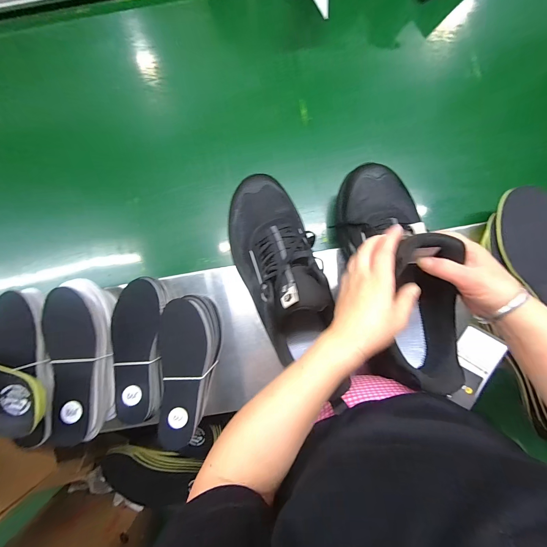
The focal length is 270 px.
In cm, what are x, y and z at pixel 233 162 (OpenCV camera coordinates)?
(-7.5, -20.9, 50.6)

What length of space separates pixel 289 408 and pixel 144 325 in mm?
270

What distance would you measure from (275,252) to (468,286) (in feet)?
0.705

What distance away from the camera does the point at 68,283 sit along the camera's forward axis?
0.406 metres

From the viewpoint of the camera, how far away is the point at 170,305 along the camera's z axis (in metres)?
0.404

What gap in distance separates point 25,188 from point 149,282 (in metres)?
0.541

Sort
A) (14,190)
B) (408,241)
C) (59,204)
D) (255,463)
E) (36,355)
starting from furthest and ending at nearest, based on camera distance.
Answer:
(59,204)
(14,190)
(36,355)
(408,241)
(255,463)

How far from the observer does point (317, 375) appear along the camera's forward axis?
0.840ft

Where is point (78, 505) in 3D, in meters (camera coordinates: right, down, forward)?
(-0.747, 0.890, 1.027)

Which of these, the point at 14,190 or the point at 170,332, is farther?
the point at 14,190

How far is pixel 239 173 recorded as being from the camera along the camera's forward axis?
0.505 m

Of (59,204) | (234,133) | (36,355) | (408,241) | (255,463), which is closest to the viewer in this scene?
(255,463)

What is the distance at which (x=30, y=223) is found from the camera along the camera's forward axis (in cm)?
68.5

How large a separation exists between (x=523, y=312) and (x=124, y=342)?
507 mm

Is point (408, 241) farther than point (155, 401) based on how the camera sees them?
No

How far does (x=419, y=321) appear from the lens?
1.334 ft

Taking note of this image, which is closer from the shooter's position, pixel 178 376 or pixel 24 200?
pixel 178 376

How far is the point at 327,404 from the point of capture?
319mm

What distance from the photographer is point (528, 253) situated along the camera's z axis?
40.7 cm

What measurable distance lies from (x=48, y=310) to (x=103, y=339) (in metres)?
0.087

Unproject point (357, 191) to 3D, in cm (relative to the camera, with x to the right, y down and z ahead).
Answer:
(12.3, -12.0, 39.2)

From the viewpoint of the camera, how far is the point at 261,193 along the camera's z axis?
394 millimetres

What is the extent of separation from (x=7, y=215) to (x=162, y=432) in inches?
25.45
